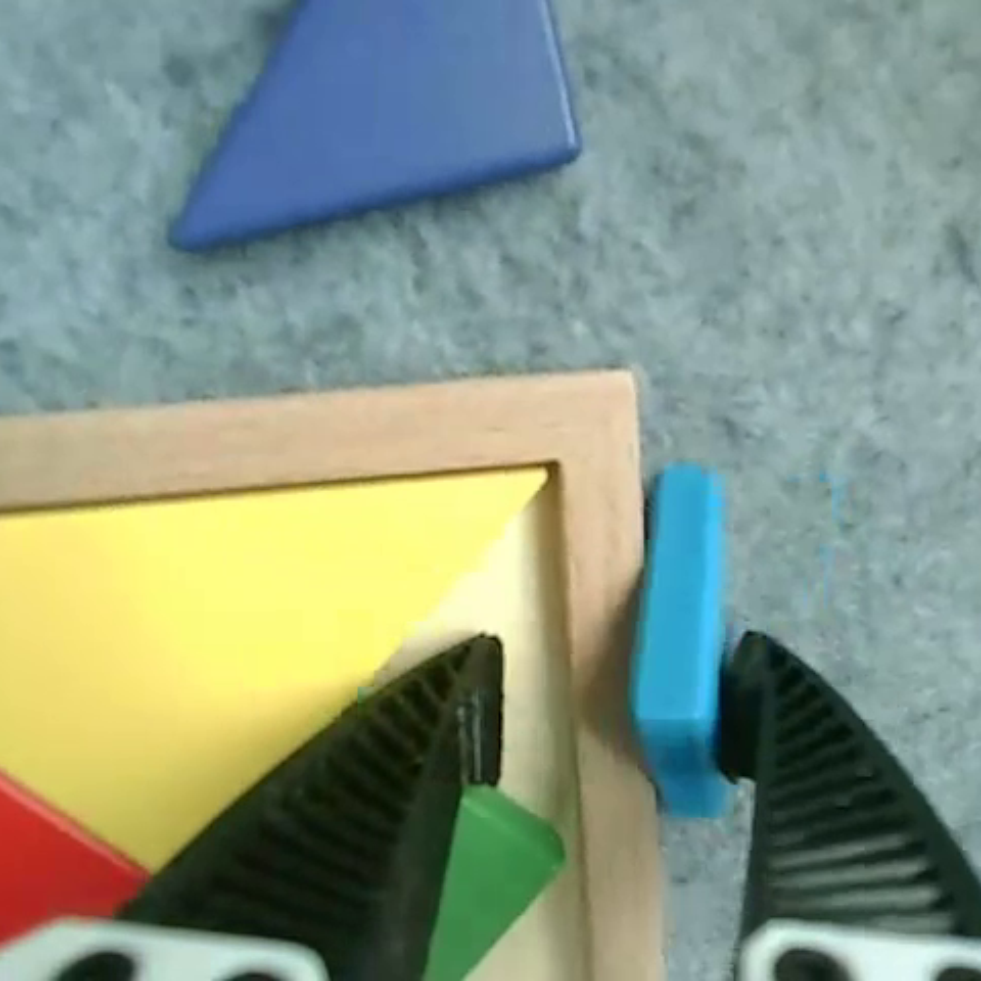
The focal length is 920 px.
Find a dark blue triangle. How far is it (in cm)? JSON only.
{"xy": [381, 103], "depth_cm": 10.1}
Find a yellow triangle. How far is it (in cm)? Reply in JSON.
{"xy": [131, 655], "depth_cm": 10.9}
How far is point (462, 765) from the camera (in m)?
0.109
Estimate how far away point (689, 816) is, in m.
0.121
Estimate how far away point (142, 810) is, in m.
0.113
